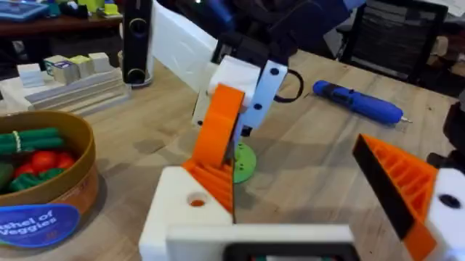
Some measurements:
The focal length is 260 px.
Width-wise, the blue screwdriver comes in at 4.2 centimetres.
